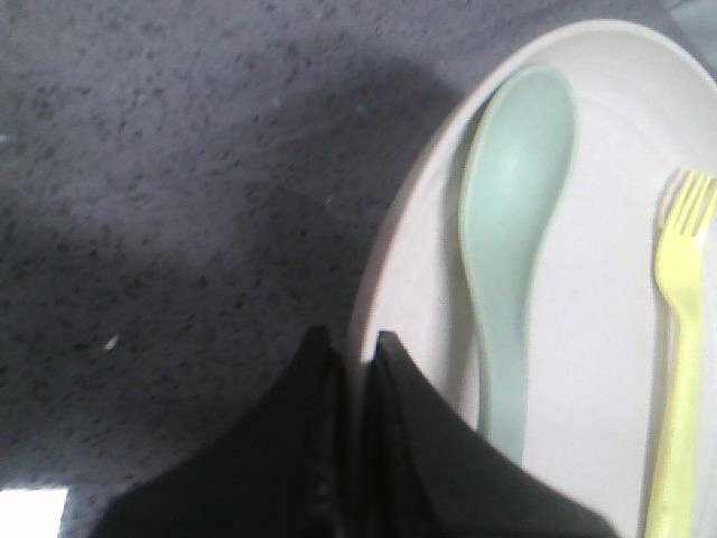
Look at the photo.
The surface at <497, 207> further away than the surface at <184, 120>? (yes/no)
no

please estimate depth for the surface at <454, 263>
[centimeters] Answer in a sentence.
The z-distance from the camera to the surface at <454, 263> is 15.5 centimetres.

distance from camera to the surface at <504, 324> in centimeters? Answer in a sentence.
Looking through the camera, the surface at <504, 324> is about 16.3 centimetres away.

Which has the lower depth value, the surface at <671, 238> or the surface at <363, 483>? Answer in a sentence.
Comparing how far the surface at <671, 238> and the surface at <363, 483> are from the camera, the nearer is the surface at <363, 483>.

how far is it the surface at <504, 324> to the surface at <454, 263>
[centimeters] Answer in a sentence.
The distance separating the surface at <504, 324> and the surface at <454, 263> is roughly 2.6 centimetres.

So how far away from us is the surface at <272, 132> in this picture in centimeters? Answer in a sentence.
Seen from the camera, the surface at <272, 132> lies at a depth of 21.0 centimetres.

